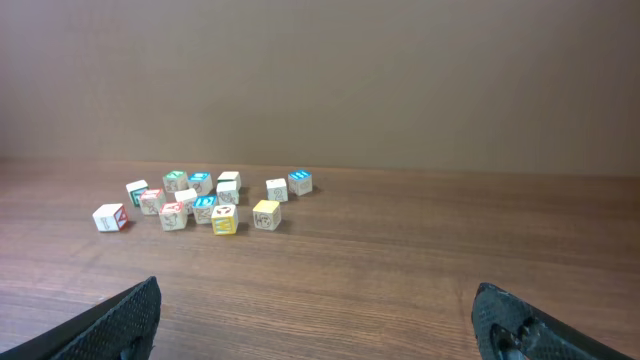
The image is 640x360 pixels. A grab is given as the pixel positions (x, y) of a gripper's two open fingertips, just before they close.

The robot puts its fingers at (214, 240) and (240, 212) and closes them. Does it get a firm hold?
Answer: Yes

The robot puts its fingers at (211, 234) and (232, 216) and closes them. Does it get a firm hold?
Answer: Yes

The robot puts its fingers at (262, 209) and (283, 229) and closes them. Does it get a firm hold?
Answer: Yes

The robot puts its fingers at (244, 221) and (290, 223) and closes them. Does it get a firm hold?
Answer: Yes

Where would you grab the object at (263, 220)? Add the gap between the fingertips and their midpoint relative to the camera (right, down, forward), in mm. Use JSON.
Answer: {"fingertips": [[248, 218], [287, 224]], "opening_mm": 61, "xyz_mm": [-70, 60, 461]}

